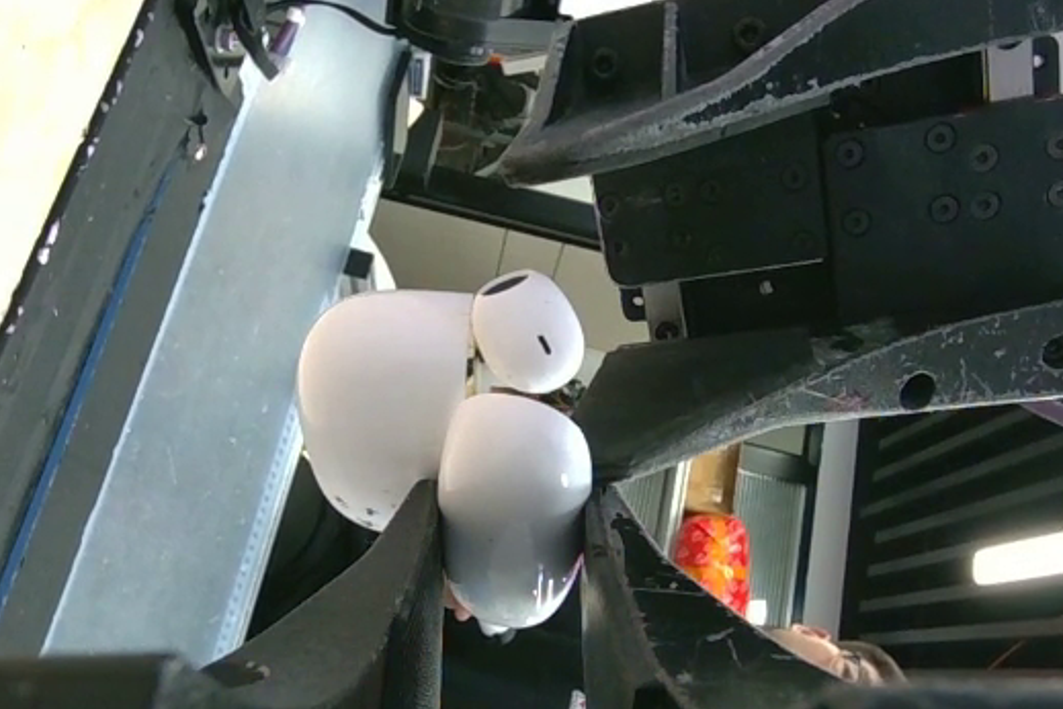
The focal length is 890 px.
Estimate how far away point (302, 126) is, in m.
0.614
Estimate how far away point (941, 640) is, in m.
3.602
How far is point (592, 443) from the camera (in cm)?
15.0
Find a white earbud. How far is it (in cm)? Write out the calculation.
Position in the image: (513, 472)
Opposite edges: (515, 396), (515, 628)
Span in the image = 628 - 396 = 232 px
Real span ≈ 3.5 cm
Distance from the camera = focal length * real span / span in the image = 890 * 3.5 / 232 = 13.4 cm
